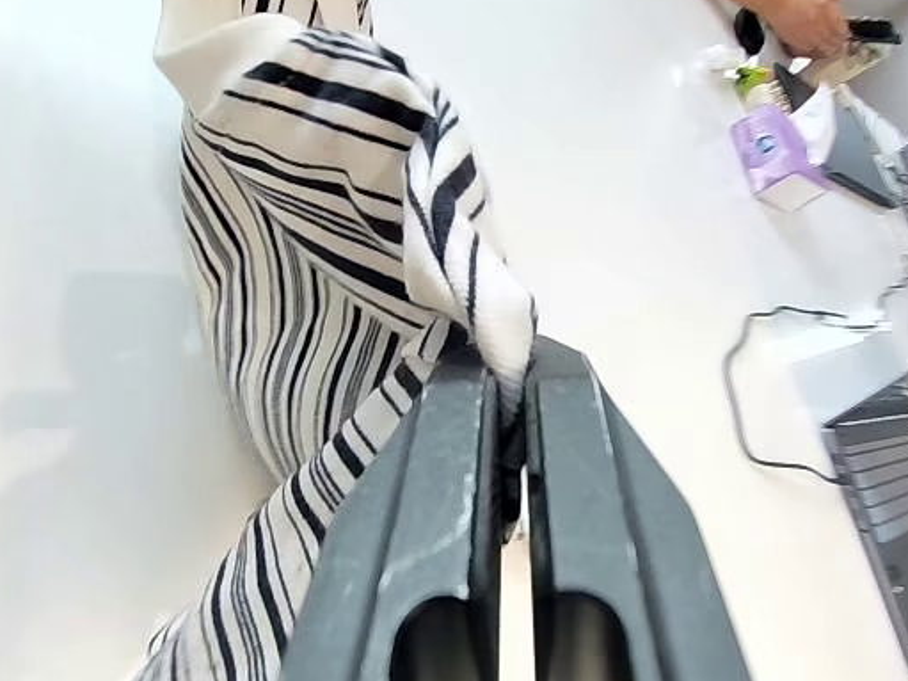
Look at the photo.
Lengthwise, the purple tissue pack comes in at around fifteen centimetres.
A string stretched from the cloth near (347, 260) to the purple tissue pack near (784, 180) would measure seventy-three centimetres.
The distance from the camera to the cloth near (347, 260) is twelve centimetres.
